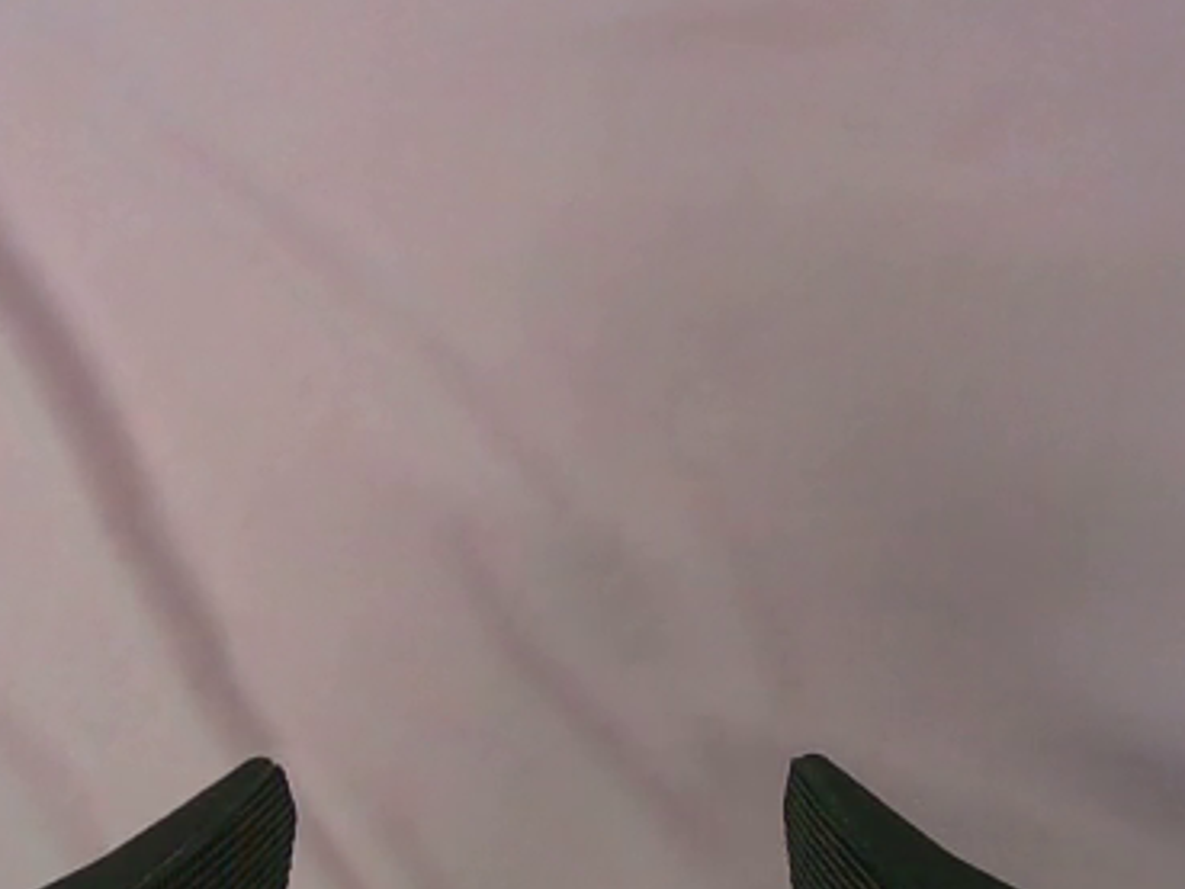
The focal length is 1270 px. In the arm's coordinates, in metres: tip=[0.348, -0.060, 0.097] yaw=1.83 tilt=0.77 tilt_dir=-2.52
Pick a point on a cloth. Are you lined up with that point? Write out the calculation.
Cloth: at (531, 341)
Spot straight below the gripper: (700, 659)
Gap right in the picture ≈ -0.030 m
Gap up in the picture ≈ 0.056 m
Picture right, in the arm's axes = (cos(yaw), sin(yaw)) = (cos(1.83), sin(1.83)) = (-0.256, 0.967)
Picture up, in the arm's axes = (-sin(yaw), cos(yaw)) = (-0.967, -0.256)
Move = gap right × picture right + gap up × picture up = -0.030 × (-0.256, 0.967) + 0.056 × (-0.967, -0.256) = (-0.046, -0.043) m
New position = tip + move = (0.348, -0.060) + (-0.046, -0.043) = (0.302, -0.103) m
Distance to move = √((-0.046)² + (-0.043)²) = 0.063 m
Lined up (within 0.02 m)? 0.063 ≥ 0.02, so no
